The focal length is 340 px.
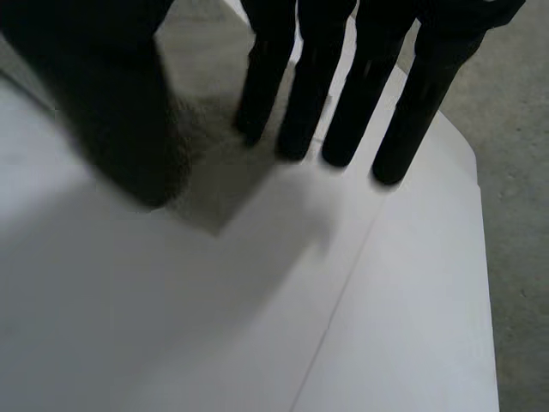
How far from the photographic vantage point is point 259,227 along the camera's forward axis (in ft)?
0.560

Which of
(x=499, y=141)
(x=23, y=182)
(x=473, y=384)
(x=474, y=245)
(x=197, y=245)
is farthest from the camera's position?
(x=499, y=141)

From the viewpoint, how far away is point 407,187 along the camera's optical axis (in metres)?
0.301

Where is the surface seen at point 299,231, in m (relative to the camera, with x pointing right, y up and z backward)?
(0.015, -0.015, -0.186)

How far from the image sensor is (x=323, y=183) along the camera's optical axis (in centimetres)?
22.4

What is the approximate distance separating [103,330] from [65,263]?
0.085ft

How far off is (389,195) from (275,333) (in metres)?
0.170

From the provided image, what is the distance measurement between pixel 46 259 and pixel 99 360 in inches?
1.47

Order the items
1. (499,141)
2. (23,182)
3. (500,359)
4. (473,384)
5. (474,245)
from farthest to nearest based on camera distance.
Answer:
(500,359)
(499,141)
(474,245)
(473,384)
(23,182)

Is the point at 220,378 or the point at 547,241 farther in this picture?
the point at 547,241

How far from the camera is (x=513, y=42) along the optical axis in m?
0.501

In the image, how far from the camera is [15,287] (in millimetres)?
103

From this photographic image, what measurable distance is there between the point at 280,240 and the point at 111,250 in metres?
0.081

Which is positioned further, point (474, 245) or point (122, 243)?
point (474, 245)

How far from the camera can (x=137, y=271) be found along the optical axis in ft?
0.412

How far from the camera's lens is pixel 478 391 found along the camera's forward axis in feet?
0.668

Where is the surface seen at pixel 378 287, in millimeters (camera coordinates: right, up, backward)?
(63, -50, -200)

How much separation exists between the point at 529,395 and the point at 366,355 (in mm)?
905

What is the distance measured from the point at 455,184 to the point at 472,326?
20.1cm

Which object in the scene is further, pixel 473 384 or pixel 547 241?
pixel 547 241

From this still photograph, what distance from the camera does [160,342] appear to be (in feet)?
0.387

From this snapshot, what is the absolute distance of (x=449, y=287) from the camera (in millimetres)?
248

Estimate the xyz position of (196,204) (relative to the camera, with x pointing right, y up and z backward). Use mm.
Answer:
(-34, -1, -155)
